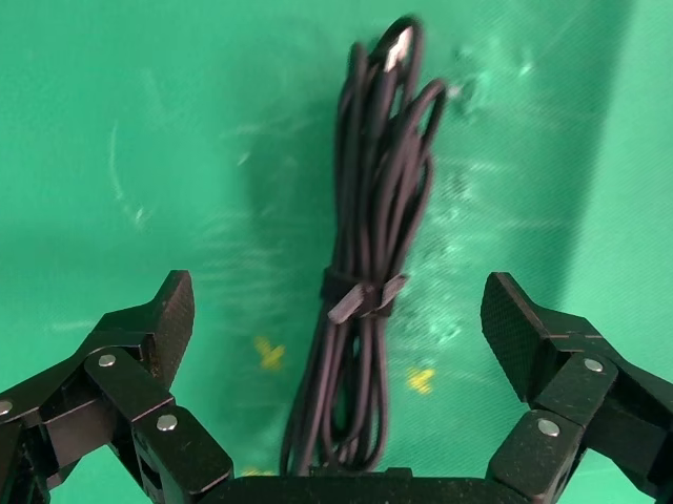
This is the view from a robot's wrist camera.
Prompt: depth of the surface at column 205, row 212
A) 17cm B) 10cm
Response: A

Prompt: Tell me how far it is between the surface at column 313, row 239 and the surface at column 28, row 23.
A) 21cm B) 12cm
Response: B

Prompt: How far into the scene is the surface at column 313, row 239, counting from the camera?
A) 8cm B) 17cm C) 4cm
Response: B

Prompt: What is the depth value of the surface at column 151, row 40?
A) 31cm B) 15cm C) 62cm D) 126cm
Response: B

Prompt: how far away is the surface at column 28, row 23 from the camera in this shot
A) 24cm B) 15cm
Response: B

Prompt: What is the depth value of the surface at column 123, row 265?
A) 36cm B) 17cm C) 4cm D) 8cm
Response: B

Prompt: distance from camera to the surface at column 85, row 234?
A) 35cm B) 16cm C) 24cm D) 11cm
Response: B

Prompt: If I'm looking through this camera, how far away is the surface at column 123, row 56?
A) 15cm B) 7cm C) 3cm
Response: A

